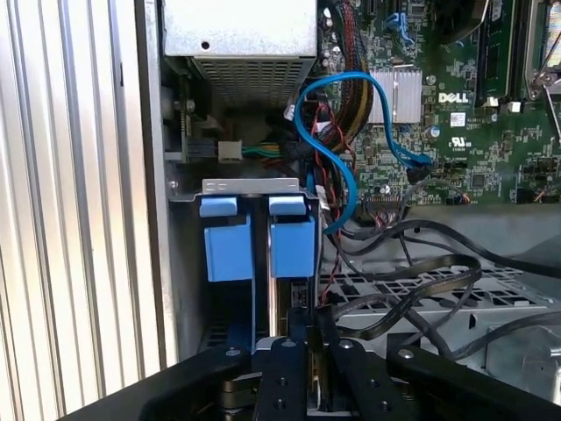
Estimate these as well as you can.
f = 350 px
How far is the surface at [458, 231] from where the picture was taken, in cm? 32.8 cm
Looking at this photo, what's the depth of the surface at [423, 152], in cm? 30.1 cm
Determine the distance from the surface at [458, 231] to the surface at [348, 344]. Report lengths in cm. 26.7 cm
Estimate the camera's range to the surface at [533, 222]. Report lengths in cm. 33.1 cm
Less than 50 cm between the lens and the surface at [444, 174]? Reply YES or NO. YES
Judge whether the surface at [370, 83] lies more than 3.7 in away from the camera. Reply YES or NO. YES
